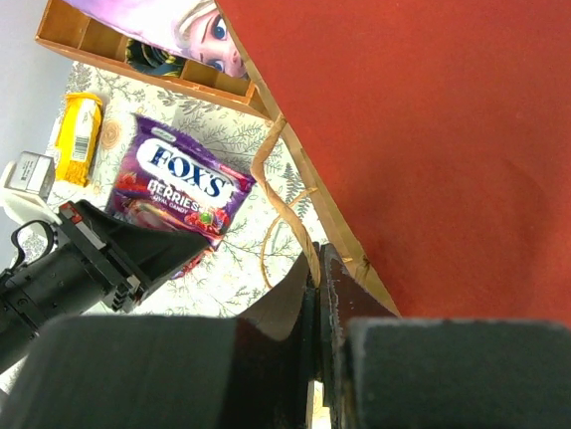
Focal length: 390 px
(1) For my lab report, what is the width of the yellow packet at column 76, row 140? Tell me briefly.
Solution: Close to 49 mm.
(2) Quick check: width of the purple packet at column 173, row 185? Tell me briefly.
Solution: About 93 mm across.
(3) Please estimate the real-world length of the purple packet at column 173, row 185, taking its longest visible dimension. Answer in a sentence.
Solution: It's about 134 mm long.
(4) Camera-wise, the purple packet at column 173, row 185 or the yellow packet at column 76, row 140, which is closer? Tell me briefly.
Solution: The purple packet, by the look of it.
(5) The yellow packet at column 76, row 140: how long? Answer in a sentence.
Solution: I'd say 111 mm.
